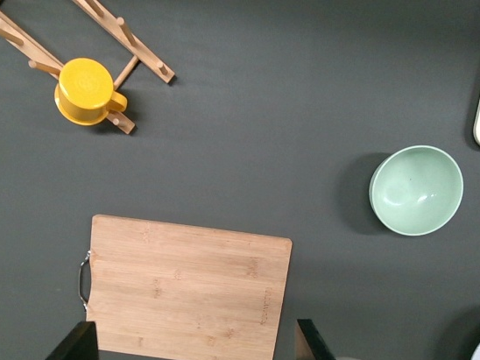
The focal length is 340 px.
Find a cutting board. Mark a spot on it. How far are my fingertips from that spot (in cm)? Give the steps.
Where the fingertips would meet: pixel (197, 342), depth ≈ 16.4 cm
Cutting board: pixel (192, 293), depth ≈ 57.4 cm
Ahead = object depth − fingertip depth = 57.4 − 16.4 = 41.0 cm
Right of the fingertips ≈ -3.5 cm
Down from the fingertips ≈ 7.3 cm
Straight-line distance = √(ahead² + right² + down²) = √(41.0² + (-3.5)² + 7.3²) = 41.8 cm
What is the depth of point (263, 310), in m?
0.575
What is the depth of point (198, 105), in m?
0.539
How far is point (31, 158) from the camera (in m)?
0.555
